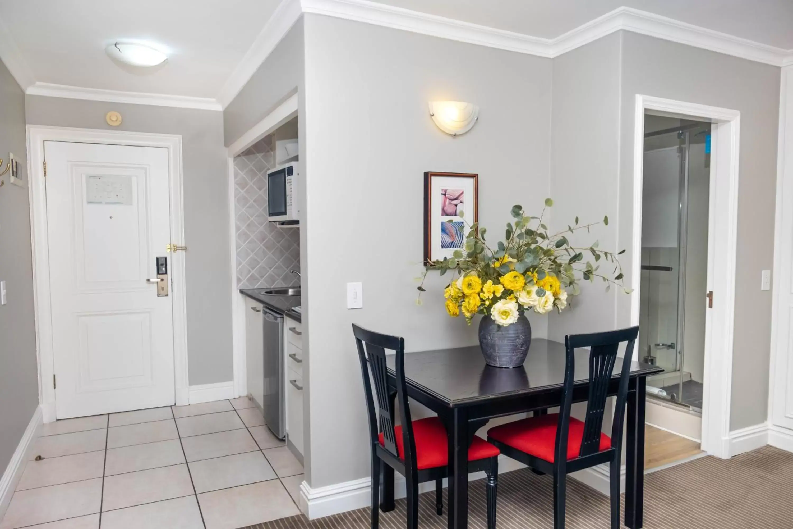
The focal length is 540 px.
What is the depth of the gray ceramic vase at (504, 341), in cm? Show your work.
Edges: (519, 315), (519, 366)
Real span ≈ 21.9 cm
Span in the image = 366 - 315 = 51 px
Depth = focal length * real span / span in the image = 540 * 21.9 / 51 = 231.9 cm
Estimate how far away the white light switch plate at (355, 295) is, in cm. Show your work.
Edges: (354, 282), (354, 309)
Real span ≈ 12.6 cm
Span in the image = 309 - 282 = 27 px
Depth = focal length * real span / span in the image = 540 * 12.6 / 27 = 252.0 cm
